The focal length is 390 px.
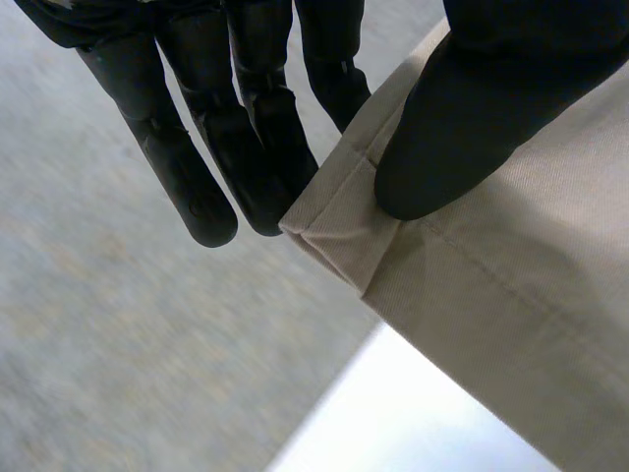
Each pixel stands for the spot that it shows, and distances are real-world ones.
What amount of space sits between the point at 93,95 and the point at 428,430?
62.8 centimetres

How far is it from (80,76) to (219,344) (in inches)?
17.49

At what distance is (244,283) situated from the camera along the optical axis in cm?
61.1

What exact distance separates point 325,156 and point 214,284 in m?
0.282

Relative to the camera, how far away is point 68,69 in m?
0.547

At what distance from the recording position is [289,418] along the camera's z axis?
0.625 m

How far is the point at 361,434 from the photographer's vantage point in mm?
504

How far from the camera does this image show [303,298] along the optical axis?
0.640 metres

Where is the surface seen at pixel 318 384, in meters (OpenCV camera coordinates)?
(0.006, 0.243, 0.642)

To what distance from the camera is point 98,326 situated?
54.7 cm

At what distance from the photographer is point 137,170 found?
0.570 m

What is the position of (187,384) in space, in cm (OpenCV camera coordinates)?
(-19.4, 22.0, 58.0)

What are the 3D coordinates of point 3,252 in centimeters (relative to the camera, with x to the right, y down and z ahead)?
(-42.1, 1.7, 51.5)

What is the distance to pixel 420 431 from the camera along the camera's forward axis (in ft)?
1.420

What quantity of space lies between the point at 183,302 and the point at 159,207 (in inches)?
5.77

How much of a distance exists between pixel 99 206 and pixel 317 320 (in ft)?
1.234

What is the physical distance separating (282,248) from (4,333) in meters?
0.398

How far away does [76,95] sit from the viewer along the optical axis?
1.801 feet
